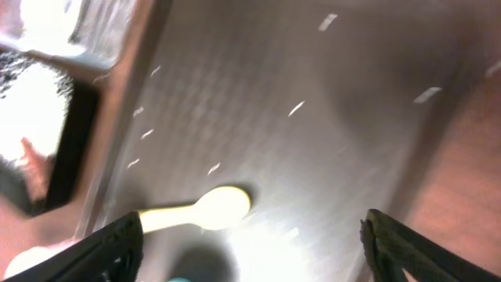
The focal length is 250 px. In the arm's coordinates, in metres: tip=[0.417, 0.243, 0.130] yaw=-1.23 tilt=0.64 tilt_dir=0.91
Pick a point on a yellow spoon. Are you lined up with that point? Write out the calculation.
Yellow spoon: at (221, 207)
Spot straight below the gripper: (306, 194)
Gap right in the picture ≈ -0.078 m
Gap up in the picture ≈ -0.016 m
Picture right, in the arm's axes = (cos(yaw), sin(yaw)) = (cos(-1.23), sin(-1.23)) = (0.334, -0.942)
Picture up, in the arm's axes = (-sin(yaw), cos(yaw)) = (0.942, 0.334)
Move = gap right * picture right + gap up * picture up = -0.078 * (0.334, -0.942) + (-0.016) * (0.942, 0.334) = (-0.041, 0.068) m
New position = tip + move = (0.417, 0.243) + (-0.041, 0.068) = (0.376, 0.311) m
Length of the move = sqrt((-0.041)^2 + 0.068^2) = 0.079 m
Lined up (within 0.02 m)? 0.079 >= 0.02, so no
